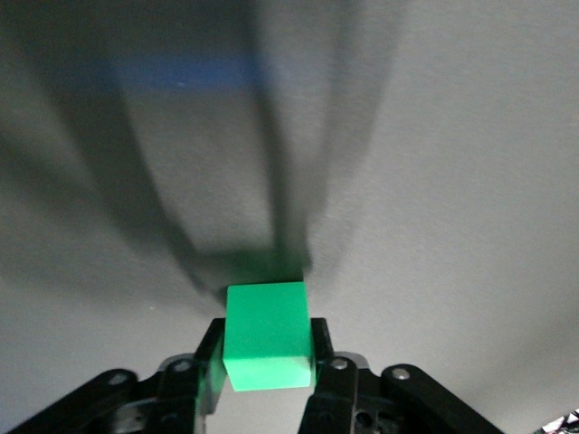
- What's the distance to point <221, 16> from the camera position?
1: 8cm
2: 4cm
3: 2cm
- 1
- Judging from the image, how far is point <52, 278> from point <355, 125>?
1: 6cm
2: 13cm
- 2
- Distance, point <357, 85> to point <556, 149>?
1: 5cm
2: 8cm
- 2
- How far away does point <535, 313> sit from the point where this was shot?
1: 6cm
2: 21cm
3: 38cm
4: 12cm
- 2
